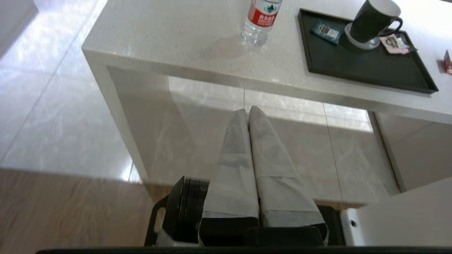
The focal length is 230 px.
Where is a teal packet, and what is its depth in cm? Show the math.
Position in the image: (325, 31)
Edge pixels: (314, 25), (339, 38)
Size in the image = √((339 - 314)² + (38 - 25)²) = 28 px
Actual size ≈ 8.1 cm
Depth = focal length × actual size / size in the image = 230 × 8.1 / 28 = 66.5 cm
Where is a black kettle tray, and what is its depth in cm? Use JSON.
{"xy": [375, 67], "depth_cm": 63.2}
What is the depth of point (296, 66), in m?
0.572
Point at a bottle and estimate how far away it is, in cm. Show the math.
Position in the image: (264, 20)
Edge pixels: (247, 17), (272, 24)
Size in the image = √((272 - 247)² + (24 - 17)²) = 26 px
Actual size ≈ 6.0 cm
Depth = focal length × actual size / size in the image = 230 × 6.0 / 26 = 53.1 cm
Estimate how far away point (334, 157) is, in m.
1.565
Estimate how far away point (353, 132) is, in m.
1.691
